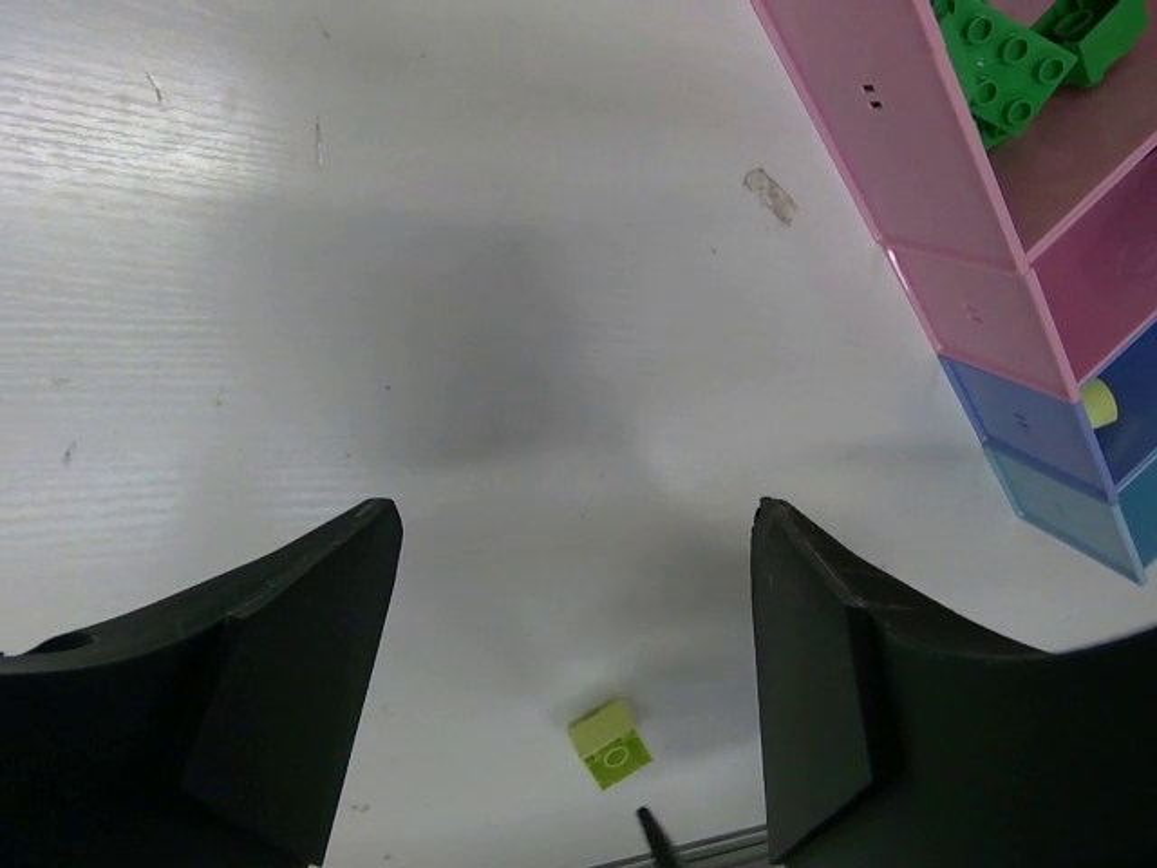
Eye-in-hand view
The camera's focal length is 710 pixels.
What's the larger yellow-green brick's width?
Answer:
3.0 centimetres
